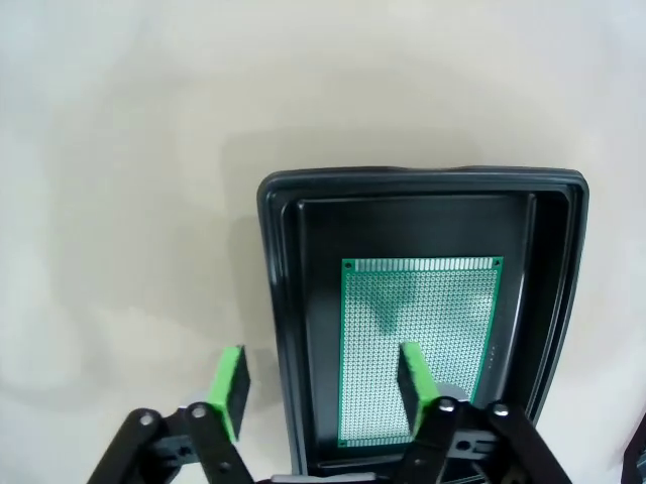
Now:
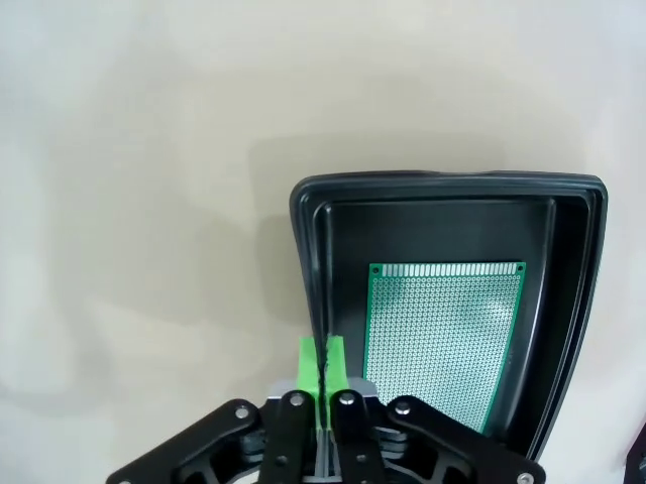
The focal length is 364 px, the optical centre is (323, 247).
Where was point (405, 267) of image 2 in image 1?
[378, 262]
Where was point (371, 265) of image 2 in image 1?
[344, 260]
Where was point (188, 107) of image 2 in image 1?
[160, 108]
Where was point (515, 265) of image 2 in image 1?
[491, 260]
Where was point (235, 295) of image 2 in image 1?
[211, 291]
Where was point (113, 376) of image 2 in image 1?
[99, 372]
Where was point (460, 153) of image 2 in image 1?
[432, 145]
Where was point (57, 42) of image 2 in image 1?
[38, 49]
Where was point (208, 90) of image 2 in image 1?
[179, 90]
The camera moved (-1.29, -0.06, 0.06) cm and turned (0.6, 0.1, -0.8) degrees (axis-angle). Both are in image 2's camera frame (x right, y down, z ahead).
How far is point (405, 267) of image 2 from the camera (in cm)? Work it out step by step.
In image 1: (378, 262)
Lens distortion: small
Without the rotation = (378, 262) rotated by (-0.6, -0.1, 0.8) degrees = (377, 267)
Shift in x = 377 − 405 = -28 px
Pixels from centre = 377 − 323 = 54 px
Depth = (focal length × move right − pixels from centre × move ahead) / shift = (364 × (-1.29) − 54 × 0.06) / (-28) = (-469.56 − 3.24) / (-28) = -472.8 / (-28) = 16.9 cm
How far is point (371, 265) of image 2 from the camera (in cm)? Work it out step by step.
In image 1: (344, 260)
Lens distortion: small
Without the rotation = (344, 260) rotated by (-0.6, -0.1, 0.8) degrees = (343, 264)
Shift in x = 343 − 371 = -28 px
Pixels from centre = 343 − 323 = 20 px
Depth = (focal length × move right − pixels from centre × move ahead) / shift = (364 × (-1.29) − 20 × 0.06) / (-28) = (-469.56 − 1.2) / (-28) = -470.76 / (-28) = 16.8 cm
